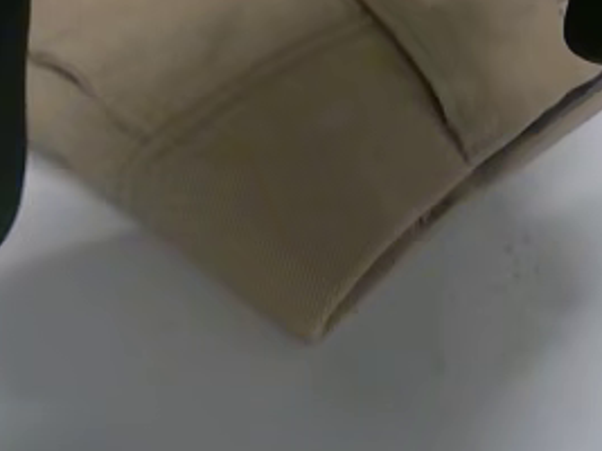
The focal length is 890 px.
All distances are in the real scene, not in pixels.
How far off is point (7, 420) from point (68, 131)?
0.055m

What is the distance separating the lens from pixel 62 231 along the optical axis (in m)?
0.152

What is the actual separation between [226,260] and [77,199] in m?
0.027

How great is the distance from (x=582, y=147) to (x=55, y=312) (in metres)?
0.139

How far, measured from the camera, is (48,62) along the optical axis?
171mm

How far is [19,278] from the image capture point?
14.5cm

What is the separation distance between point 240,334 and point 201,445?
0.067ft

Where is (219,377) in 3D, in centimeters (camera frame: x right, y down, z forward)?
(-1.3, 2.5, 14.7)

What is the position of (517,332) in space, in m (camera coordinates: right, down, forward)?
(0.044, 0.022, 0.177)

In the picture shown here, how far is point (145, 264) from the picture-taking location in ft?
0.503

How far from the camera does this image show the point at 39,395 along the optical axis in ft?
0.444

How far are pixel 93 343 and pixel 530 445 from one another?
0.080 meters

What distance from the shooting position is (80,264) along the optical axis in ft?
0.490

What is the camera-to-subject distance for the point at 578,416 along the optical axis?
17.0 centimetres

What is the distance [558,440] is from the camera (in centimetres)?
16.5

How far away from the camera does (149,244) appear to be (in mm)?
156

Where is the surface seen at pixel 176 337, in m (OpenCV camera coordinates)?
(-0.020, 0.018, 0.149)

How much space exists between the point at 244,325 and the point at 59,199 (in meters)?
0.038
